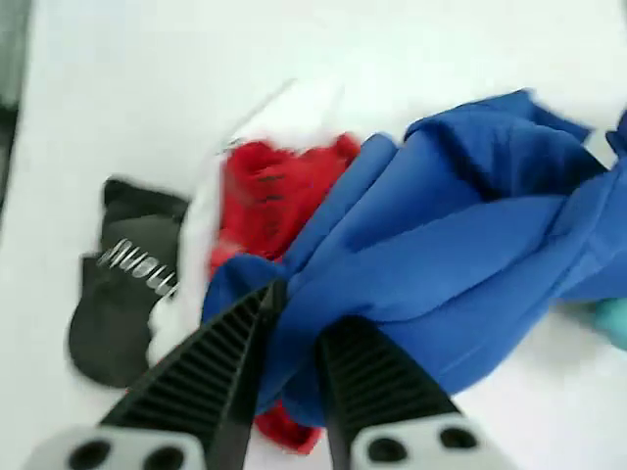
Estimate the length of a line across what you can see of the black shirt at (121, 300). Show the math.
Actual span ~ 15.2 cm
Edge pixels: (97, 383), (153, 190)
Span in pixels = sqrt((153 - 97)**2 + (383 - 190)**2) = 201 px
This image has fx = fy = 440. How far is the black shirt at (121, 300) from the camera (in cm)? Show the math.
Depth = focal length * actual span / span in pixels = 440 * 15.2 / 201 = 33.3 cm
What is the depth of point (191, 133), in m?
0.391
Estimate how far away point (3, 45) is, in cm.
46.7
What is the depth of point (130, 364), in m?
0.304
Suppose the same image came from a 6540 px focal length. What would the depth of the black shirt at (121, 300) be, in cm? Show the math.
Depth = focal length * actual span / span in pixels = 6540 * 15.2 / 201 = 494.6 cm
